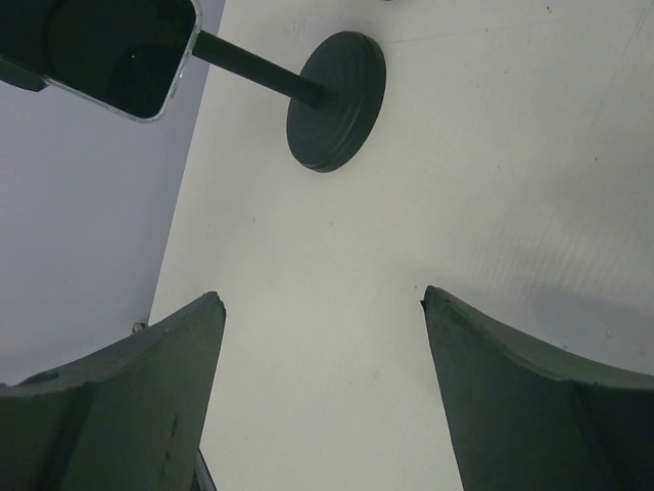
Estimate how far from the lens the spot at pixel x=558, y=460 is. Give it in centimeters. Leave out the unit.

6.7

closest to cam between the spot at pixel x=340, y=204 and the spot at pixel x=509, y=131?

spot at pixel x=509, y=131

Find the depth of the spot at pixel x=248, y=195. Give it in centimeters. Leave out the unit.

44.7

